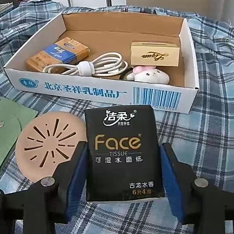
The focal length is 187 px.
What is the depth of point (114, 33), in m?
0.334
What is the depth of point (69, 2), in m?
1.643
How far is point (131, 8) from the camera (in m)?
0.368
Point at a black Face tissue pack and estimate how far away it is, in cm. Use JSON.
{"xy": [123, 154], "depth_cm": 11.1}
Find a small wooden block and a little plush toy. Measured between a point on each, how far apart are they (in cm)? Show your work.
Small wooden block: at (154, 54), depth ≈ 20.5 cm
Little plush toy: at (148, 75), depth ≈ 21.0 cm
Offset in the image plane ≈ 2.5 cm
Depth offset = 21.0 − 20.5 = 0.5 cm
Total distance = √(offset in the image plane² + depth offset²) = √(2.5² + 0.5²) = 2.5 cm
